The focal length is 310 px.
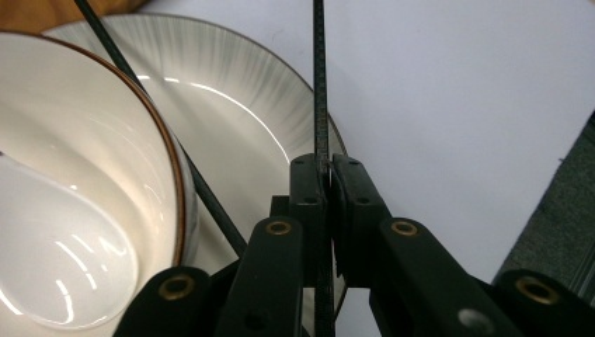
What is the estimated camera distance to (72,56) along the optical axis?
8.7cm

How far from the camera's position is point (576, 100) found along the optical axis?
19.0cm

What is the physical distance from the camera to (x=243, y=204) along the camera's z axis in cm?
14.6

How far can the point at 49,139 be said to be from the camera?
0.118m

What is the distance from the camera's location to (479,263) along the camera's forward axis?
0.518 ft

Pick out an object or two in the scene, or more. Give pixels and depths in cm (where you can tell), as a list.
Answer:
- grey plate (239,106): 15.2 cm
- white spoon (56,246): 10.8 cm
- white bowl (84,141): 12.3 cm
- thin black chopstick (319,84)

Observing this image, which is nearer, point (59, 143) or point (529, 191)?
point (59, 143)

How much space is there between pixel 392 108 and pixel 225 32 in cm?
9.8

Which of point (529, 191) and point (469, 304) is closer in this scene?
point (469, 304)

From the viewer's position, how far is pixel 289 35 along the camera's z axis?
0.180m

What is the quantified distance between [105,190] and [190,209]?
0.230 feet

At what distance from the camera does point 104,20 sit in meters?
0.137

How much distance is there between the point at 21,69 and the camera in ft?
0.309

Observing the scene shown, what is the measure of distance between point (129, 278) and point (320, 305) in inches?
2.92

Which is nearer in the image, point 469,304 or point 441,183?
point 469,304

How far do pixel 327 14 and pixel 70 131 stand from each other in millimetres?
150

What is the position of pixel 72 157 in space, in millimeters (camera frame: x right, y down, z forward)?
(-92, -4, 125)

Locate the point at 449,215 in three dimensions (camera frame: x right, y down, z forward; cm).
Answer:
(8.2, 2.5, 16.2)
